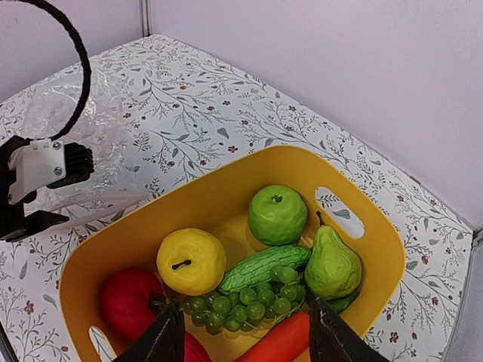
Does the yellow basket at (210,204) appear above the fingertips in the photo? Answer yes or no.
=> Yes
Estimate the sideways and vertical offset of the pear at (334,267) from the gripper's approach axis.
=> 9.9 cm right, 10.8 cm down
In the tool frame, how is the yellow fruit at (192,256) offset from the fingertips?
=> 5.1 cm left, 8.9 cm down, 12.9 cm forward
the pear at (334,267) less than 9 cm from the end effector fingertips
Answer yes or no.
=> No
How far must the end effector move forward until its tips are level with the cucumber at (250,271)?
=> 14.1 cm
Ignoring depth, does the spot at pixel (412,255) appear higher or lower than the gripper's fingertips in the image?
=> Higher
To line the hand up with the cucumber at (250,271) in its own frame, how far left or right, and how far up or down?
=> 0.9 cm right, 12.2 cm down
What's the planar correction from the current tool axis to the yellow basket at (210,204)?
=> 3.7 cm left, 6.2 cm down
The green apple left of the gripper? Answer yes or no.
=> No
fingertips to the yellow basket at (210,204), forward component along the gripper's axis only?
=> 18.8 cm
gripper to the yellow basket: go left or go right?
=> Left
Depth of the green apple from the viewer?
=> 29.4 cm
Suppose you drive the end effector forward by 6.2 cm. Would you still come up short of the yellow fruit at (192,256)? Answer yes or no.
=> Yes
